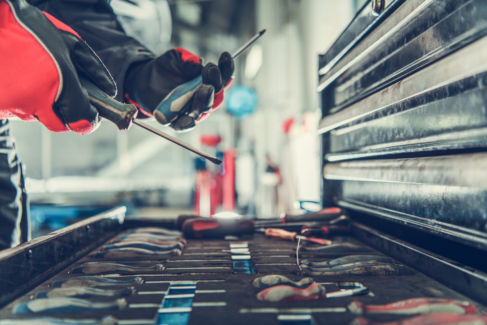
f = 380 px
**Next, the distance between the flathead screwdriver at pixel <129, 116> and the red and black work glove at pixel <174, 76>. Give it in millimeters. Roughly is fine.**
174 millimeters.

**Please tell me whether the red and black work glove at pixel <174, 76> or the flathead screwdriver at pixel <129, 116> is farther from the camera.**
The red and black work glove.

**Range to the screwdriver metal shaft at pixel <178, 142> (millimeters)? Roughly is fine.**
501 millimeters.

